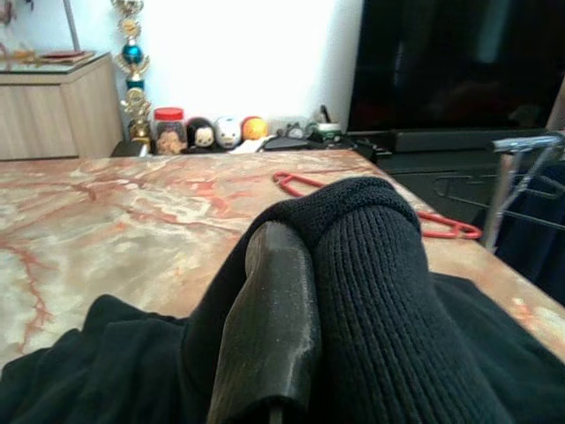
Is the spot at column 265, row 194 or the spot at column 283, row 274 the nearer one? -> The spot at column 283, row 274
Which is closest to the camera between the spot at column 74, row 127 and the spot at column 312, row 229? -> The spot at column 312, row 229
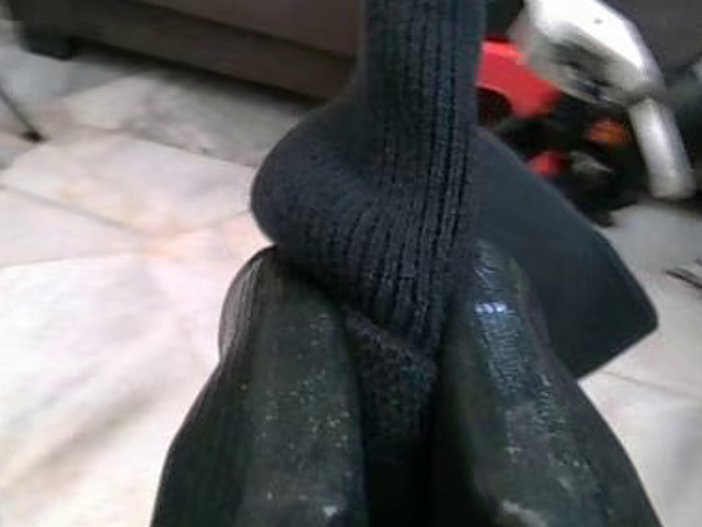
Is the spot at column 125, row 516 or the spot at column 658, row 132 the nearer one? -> The spot at column 658, row 132
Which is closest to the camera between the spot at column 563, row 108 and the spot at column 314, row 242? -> The spot at column 314, row 242
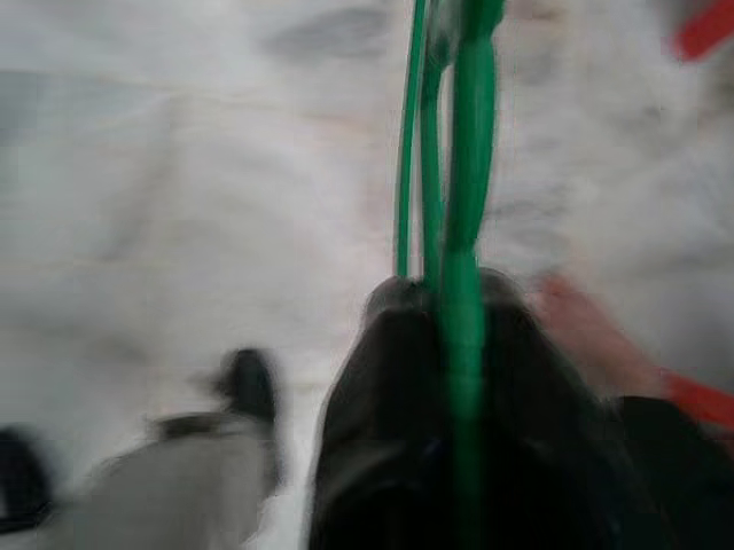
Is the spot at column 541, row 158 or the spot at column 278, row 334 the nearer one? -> The spot at column 278, row 334
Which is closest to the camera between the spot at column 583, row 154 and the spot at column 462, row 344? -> The spot at column 462, row 344
